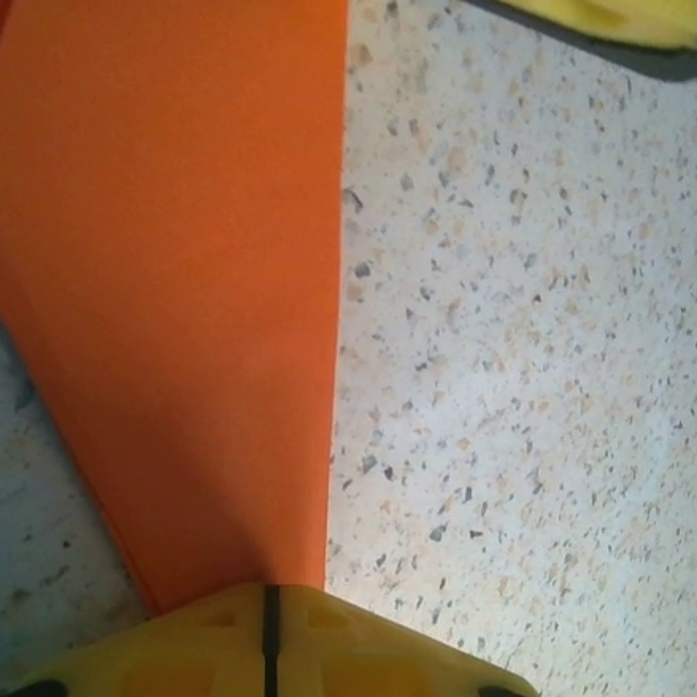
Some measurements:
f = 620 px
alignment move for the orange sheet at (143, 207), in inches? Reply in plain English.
The gripper is lined up with the orange sheet at (143, 207) once it moves 0.6 in to the left and 2.3 in up.
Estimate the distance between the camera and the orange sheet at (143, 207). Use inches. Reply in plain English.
The orange sheet at (143, 207) sits 2.7 in from the camera.
